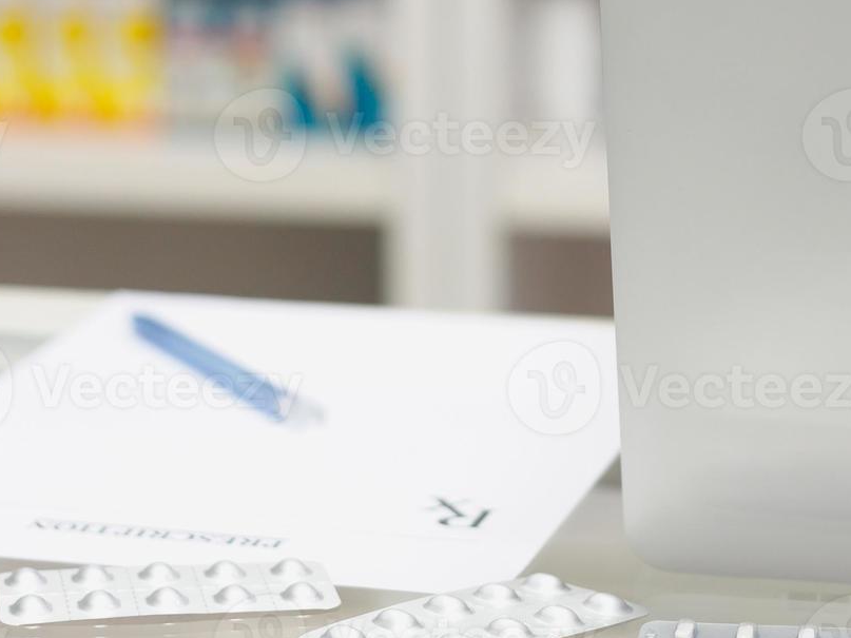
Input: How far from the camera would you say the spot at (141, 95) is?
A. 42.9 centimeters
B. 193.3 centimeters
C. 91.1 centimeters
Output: B.
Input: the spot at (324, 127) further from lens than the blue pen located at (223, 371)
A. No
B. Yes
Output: B.
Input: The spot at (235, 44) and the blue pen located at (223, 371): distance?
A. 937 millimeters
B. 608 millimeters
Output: A.
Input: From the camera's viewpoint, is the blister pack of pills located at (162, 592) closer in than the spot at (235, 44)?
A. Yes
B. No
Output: A.
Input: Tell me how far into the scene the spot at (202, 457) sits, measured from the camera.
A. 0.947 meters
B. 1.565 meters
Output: A.
